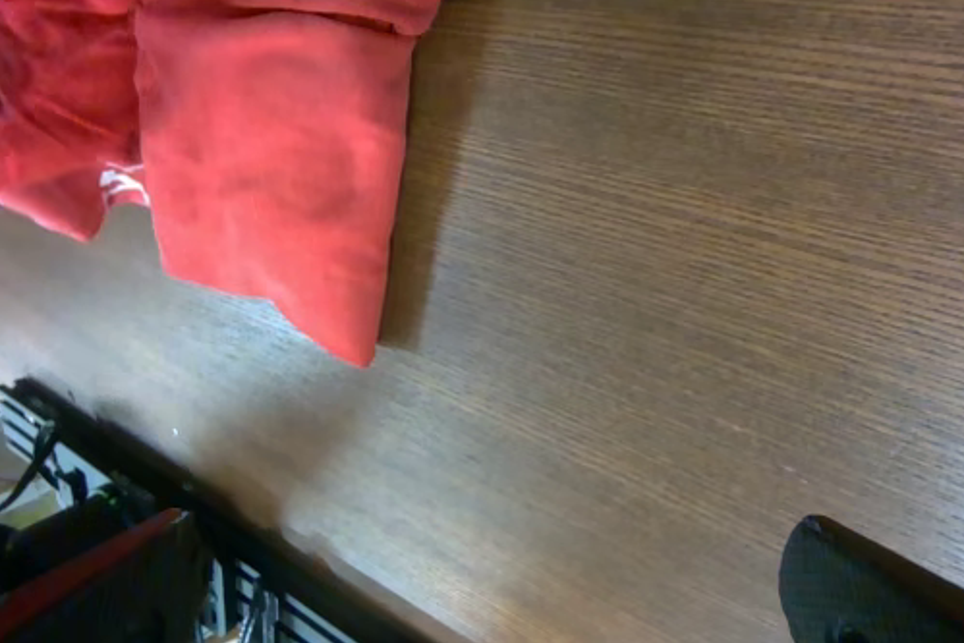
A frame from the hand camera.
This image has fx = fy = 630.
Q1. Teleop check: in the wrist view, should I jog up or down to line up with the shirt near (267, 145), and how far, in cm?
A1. up by 3.0

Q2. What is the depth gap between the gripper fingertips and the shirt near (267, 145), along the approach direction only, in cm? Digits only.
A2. 18.5

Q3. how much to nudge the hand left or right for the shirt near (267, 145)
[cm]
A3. left by 9.2

